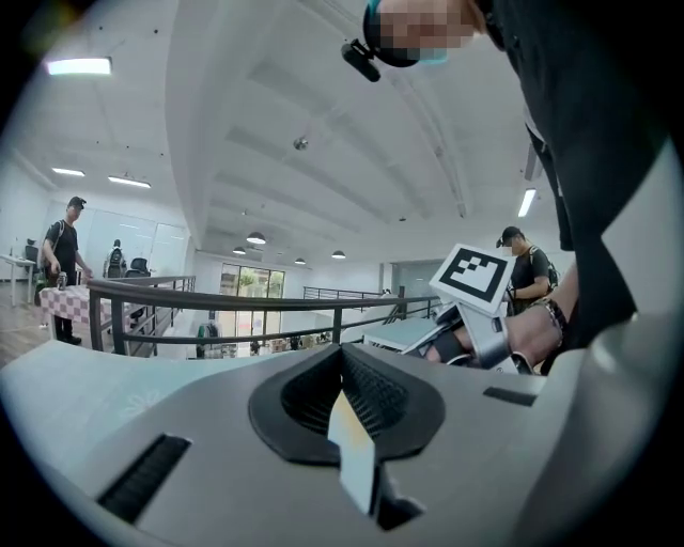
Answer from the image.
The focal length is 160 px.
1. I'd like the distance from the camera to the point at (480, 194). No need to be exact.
Estimated at 317 cm.
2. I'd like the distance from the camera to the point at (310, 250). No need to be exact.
Estimated at 702 cm.
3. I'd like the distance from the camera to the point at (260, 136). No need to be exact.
Estimated at 236 cm.
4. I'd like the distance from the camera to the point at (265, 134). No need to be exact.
Estimated at 233 cm.
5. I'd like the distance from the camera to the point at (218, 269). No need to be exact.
Estimated at 532 cm.
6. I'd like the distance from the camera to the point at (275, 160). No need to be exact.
Estimated at 301 cm.
